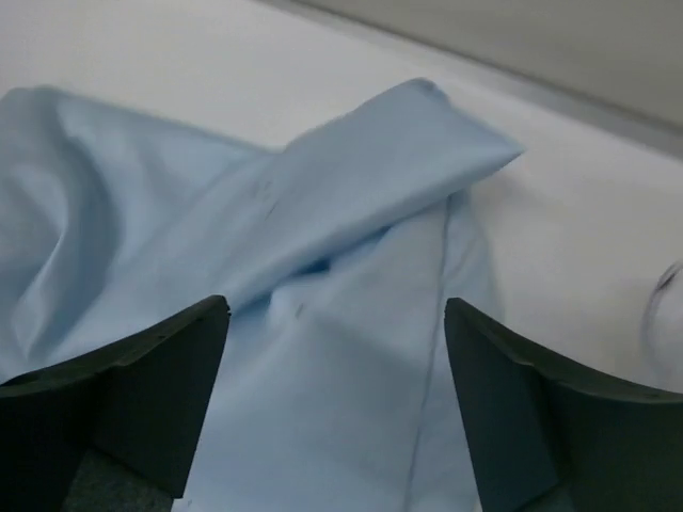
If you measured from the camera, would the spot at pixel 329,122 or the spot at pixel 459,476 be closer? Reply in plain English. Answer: I'd say the spot at pixel 459,476.
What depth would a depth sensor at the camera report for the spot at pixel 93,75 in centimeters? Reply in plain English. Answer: Roughly 34.9 cm from the viewpoint.
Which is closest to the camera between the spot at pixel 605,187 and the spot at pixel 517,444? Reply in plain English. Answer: It looks like the spot at pixel 517,444 is nearer.
